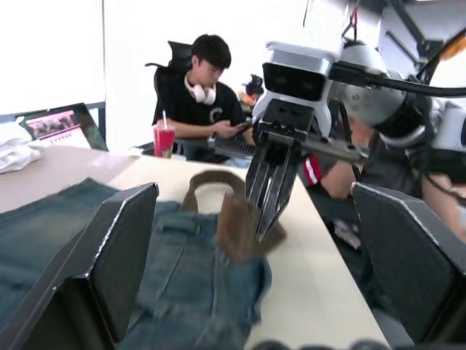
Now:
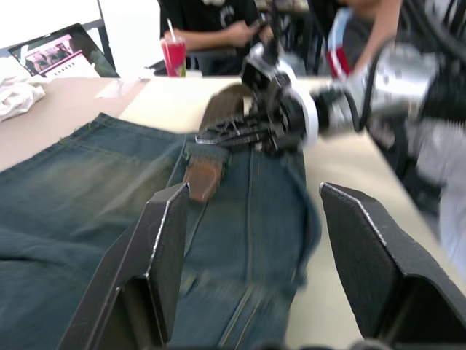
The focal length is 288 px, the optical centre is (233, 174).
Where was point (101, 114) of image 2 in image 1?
[88, 178]
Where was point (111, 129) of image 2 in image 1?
[96, 192]
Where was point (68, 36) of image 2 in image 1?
[71, 112]
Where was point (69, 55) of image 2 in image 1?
[68, 127]
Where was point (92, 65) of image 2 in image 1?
[87, 138]
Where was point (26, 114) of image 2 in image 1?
[19, 171]
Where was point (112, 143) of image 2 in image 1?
[97, 204]
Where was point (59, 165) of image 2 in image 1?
[44, 217]
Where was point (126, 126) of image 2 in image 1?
[112, 192]
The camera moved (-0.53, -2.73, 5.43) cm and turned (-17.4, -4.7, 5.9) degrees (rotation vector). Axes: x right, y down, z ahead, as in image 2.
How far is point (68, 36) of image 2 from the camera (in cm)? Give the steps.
In image 1: (71, 112)
Lens distortion: small
Corrected for the turn = (71, 112) rotated by (17.4, 4.7, -5.9) degrees = (75, 34)
Disparity in x = 75 - 68 = 7 px, too small to triangulate
Estimated depth: about 93.1 cm
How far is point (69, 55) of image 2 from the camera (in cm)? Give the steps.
In image 1: (68, 127)
Lens distortion: small
Corrected for the turn = (68, 127) rotated by (17.4, 4.7, -5.9) degrees = (76, 52)
Disparity in x = 76 - 69 = 7 px, too small to triangulate
Estimated depth: about 90.6 cm
